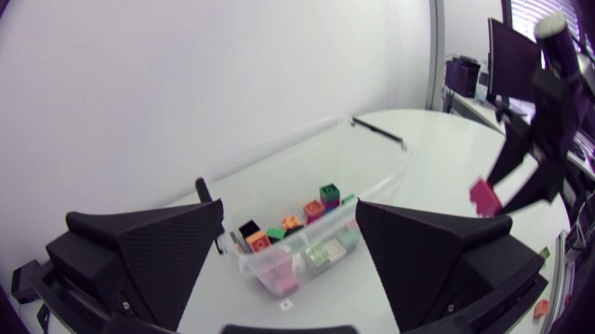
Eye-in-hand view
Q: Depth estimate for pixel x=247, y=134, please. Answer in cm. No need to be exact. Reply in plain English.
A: In camera coordinates, pixel x=247, y=134 has a depth of 57 cm.
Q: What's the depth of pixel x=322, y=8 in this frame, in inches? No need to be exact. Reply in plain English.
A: Relative to the camera, pixel x=322, y=8 sits at a depth of 22 in.
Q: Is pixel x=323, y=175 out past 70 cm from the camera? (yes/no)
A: no
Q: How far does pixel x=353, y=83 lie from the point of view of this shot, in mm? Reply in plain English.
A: From where the picture was taken, pixel x=353, y=83 is about 762 mm away.
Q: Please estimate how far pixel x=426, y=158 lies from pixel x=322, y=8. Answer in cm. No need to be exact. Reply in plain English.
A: The distance from pixel x=426, y=158 to pixel x=322, y=8 is 56 cm.
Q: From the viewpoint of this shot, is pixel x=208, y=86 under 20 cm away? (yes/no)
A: no
